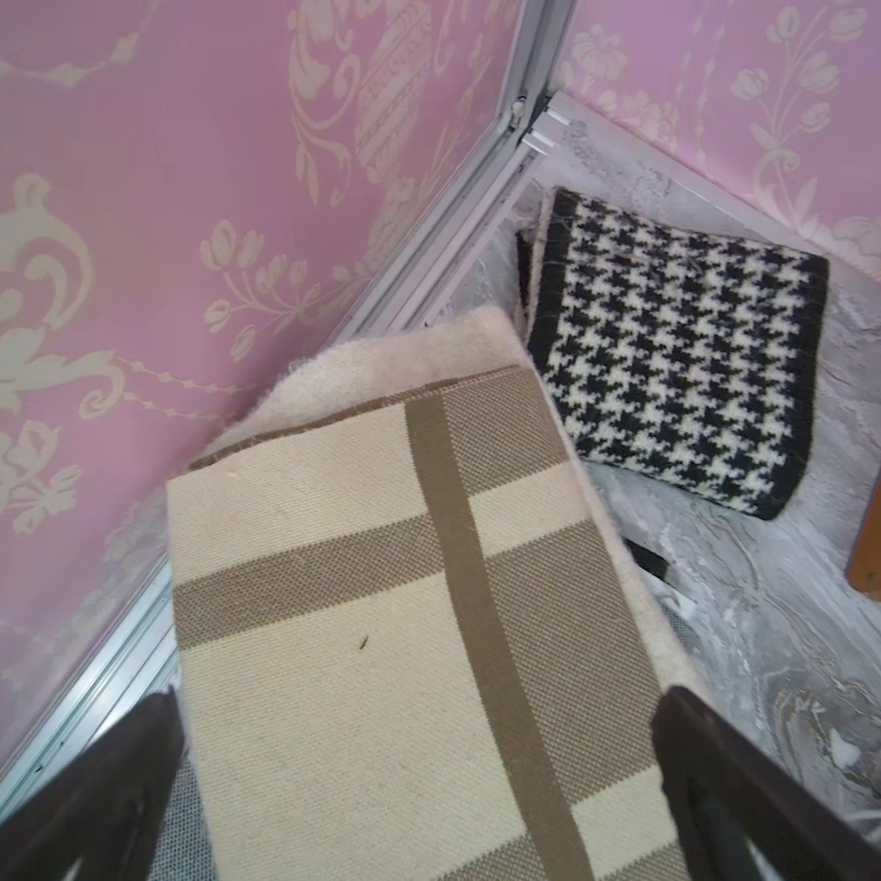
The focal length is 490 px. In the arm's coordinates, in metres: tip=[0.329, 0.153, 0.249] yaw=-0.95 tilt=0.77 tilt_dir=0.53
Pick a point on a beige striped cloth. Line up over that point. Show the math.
Beige striped cloth: at (421, 686)
Going straight down, the gripper lands at: (389, 639)
Gap right in the picture ≈ 0.016 m
Gap up in the picture ≈ -0.021 m
Picture right, in the arm's axes = (cos(yaw), sin(yaw)) = (cos(-0.95), sin(-0.95)) = (0.582, -0.813)
Picture up, in the arm's axes = (-sin(yaw), cos(yaw)) = (0.813, 0.582)
Move = gap right * picture right + gap up * picture up = 0.016 * (0.582, -0.813) + (-0.021) * (0.813, 0.582) = (-0.008, -0.025) m
Goal = tip + move = (0.329, 0.153) + (-0.008, -0.025) = (0.321, 0.128) m
Distance to move = sqrt((-0.008)^2 + (-0.025)^2) = 0.026 m
Lined up before moving (within 0.02 m)? 0.026 >= 0.02, so no
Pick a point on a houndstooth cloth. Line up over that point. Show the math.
Houndstooth cloth: at (675, 322)
Going straight down, the gripper lands at: (389, 639)
Gap right in the picture ≈ 0.195 m
Gap up in the picture ≈ 0.188 m
Picture right, in the arm's axes = (cos(yaw), sin(yaw)) = (cos(-0.95), sin(-0.95)) = (0.582, -0.813)
Picture up, in the arm's axes = (-sin(yaw), cos(yaw)) = (0.813, 0.582)
Move = gap right * picture right + gap up * picture up = 0.195 * (0.582, -0.813) + 0.188 * (0.813, 0.582) = (0.266, -0.049) m
Goal = tip + move = (0.329, 0.153) + (0.266, -0.049) = (0.595, 0.104) m
Distance to move = sqrt(0.266^2 + (-0.049)^2) = 0.270 m
Lined up before moving (within 0.02 m)? 0.270 >= 0.02, so no
